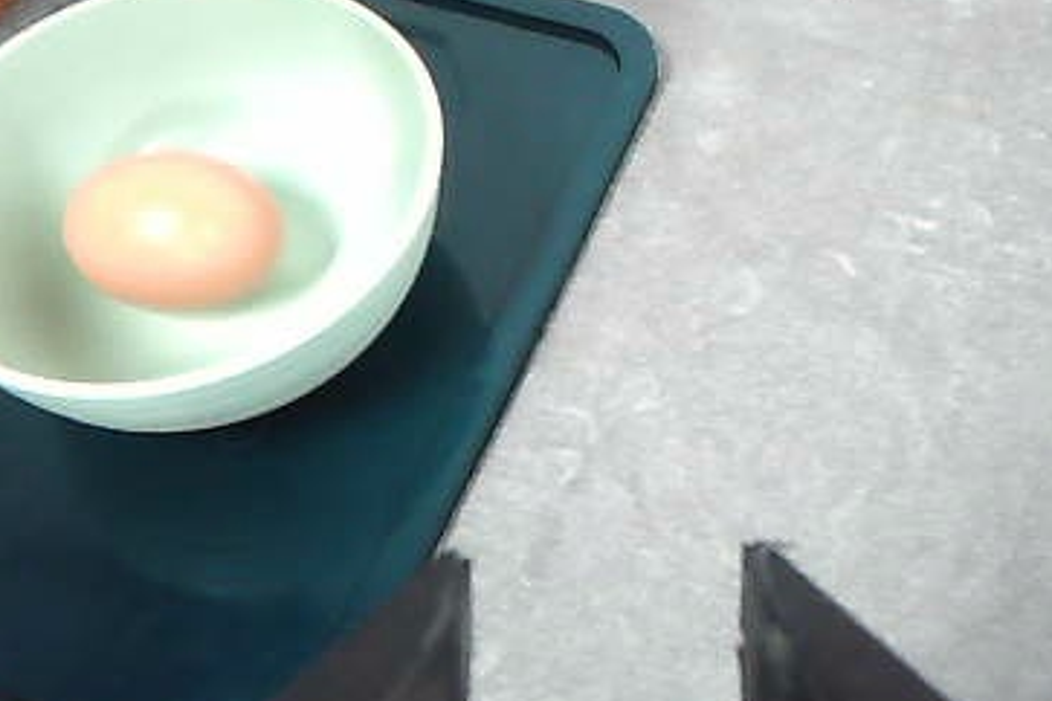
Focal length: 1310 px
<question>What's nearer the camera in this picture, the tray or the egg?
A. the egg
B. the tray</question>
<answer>A. the egg</answer>
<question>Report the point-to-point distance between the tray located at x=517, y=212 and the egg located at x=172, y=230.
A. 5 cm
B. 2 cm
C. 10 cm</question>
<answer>C. 10 cm</answer>
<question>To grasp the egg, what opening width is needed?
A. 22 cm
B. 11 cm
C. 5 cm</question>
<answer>C. 5 cm</answer>
